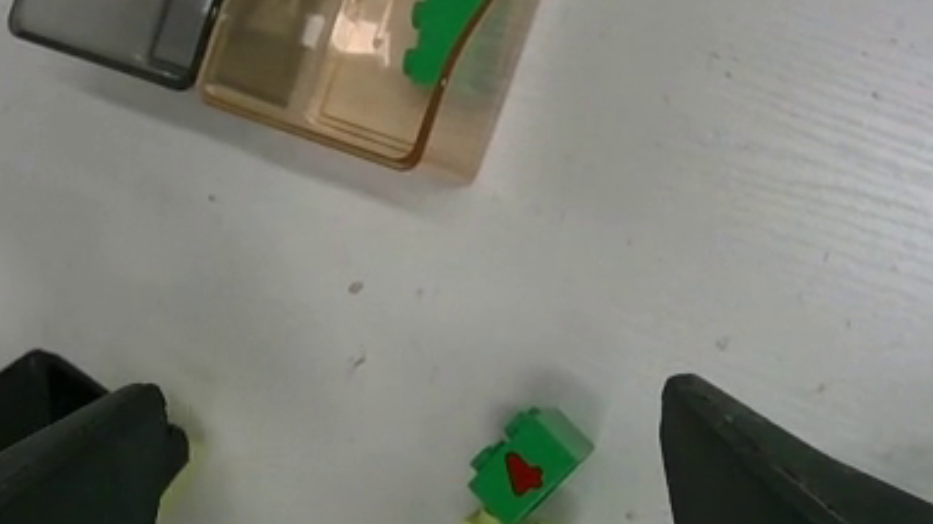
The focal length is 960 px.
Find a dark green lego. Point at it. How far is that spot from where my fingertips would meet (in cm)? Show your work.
Where the fingertips would meet: at (412, 400), depth ~ 14.9 cm
Dark green lego: at (541, 452), depth ~ 29.3 cm
Ahead = object depth - fingertip depth = 29.3 - 14.9 = 14.4 cm
Right of the fingertips ~ 3.5 cm
Down from the fingertips ~ 3.5 cm
Straight-line distance = sqrt(ahead**2 + right**2 + down**2) = sqrt(14.4**2 + 3.5**2 + 3.5**2) = 15.2 cm
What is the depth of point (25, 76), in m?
0.40
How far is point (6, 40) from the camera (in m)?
0.41
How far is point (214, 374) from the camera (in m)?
0.37
